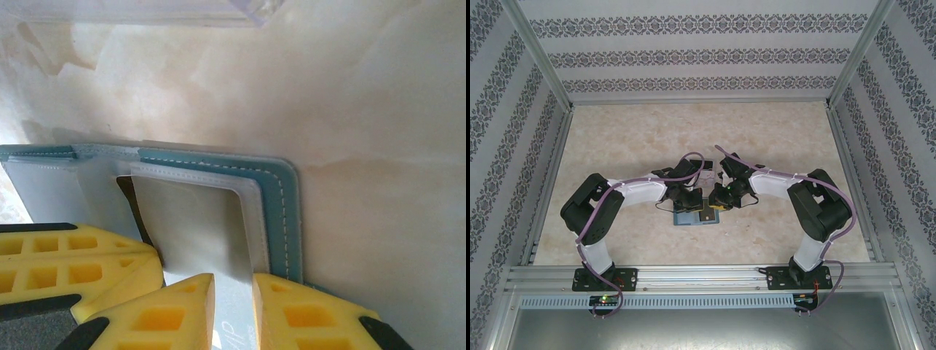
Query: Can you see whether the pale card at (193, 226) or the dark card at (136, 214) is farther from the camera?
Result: The dark card.
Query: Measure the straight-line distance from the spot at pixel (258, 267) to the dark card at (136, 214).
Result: 2.3 inches.
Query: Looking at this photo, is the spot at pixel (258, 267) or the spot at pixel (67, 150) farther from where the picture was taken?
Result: The spot at pixel (67, 150).
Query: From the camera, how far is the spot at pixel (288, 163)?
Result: 2.9 inches.
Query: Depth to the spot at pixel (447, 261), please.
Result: 2.5 inches.
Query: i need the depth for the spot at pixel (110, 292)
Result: 3.5 inches.
